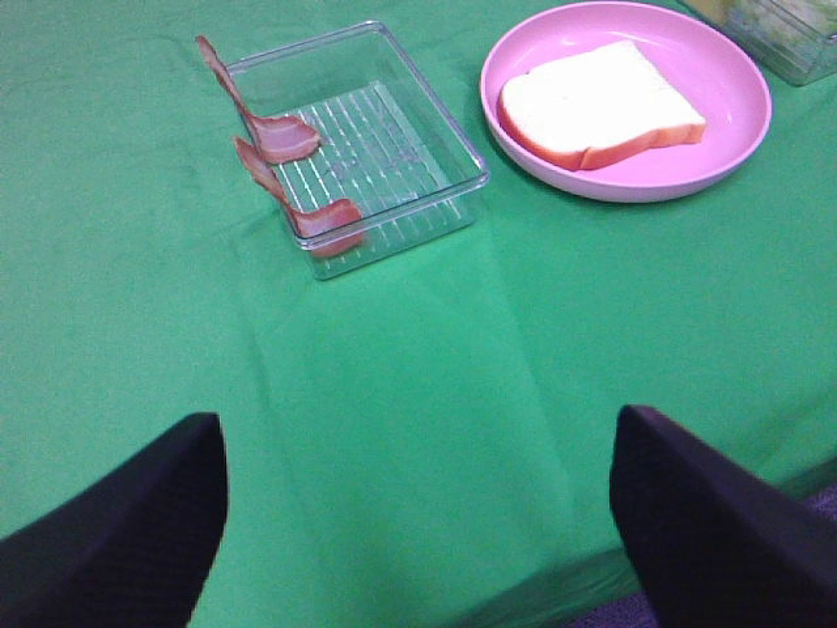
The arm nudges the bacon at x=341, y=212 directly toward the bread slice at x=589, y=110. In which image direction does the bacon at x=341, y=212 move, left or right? Right.
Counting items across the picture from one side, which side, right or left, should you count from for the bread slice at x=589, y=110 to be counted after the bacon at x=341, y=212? Left.
